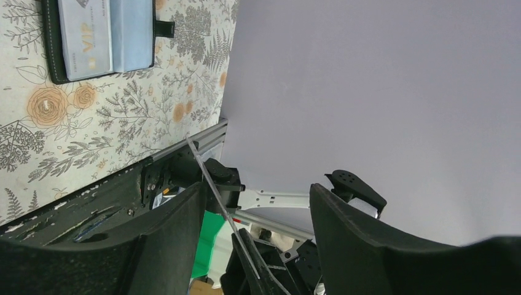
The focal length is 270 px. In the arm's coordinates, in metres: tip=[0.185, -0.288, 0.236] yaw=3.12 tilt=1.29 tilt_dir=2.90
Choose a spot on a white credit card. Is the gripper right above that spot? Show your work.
White credit card: pixel (83, 13)
Spot straight below the gripper: left of the image
Error right in the image ≈ 0.125 m
Error up in the image ≈ -0.021 m
Image right, in the arm's axes = (cos(yaw), sin(yaw)) = (cos(3.12), sin(3.12)) = (-1.000, 0.022)
Image up, in the arm's axes = (-sin(yaw), cos(yaw)) = (-0.022, -1.000)
Move = error right · image right + error up · image up = 0.125 · (-1.000, 0.022) + (-0.021) · (-0.022, -1.000) = (-0.125, 0.024) m
Target = tip + move = (0.185, -0.288) + (-0.125, 0.024) = (0.060, -0.264) m
Length of the move = √((-0.125)² + 0.024²) = 0.127 m
Lined up (within 0.02 m)? 0.127 ≥ 0.02, so no
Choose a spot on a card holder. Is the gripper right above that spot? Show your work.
Card holder: pixel (163, 27)
Spot straight below the gripper: left of the image
Error right in the image ≈ 0.221 m
Error up in the image ≈ -0.103 m
Image right, in the arm's axes = (cos(yaw), sin(yaw)) = (cos(3.12), sin(3.12)) = (-1.000, 0.022)
Image up, in the arm's axes = (-sin(yaw), cos(yaw)) = (-0.022, -1.000)
Move = error right · image right + error up · image up = 0.221 · (-1.000, 0.022) + (-0.103) · (-0.022, -1.000) = (-0.219, 0.108) m
Target = tip + move = (0.185, -0.288) + (-0.219, 0.108) = (-0.034, -0.180) m
Length of the move = √((-0.219)² + 0.108²) = 0.244 m
Lined up (within 0.02 m)? 0.244 ≥ 0.02, so no
